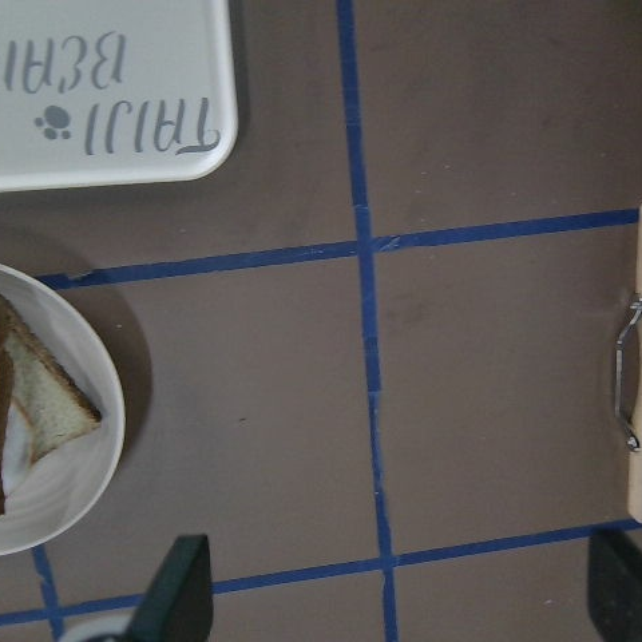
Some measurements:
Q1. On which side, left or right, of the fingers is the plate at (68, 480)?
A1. Left, judging by the image.

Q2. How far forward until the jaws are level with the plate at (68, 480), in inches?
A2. Still 9.7 in.

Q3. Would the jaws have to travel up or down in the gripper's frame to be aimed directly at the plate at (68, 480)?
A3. Move the gripper down.

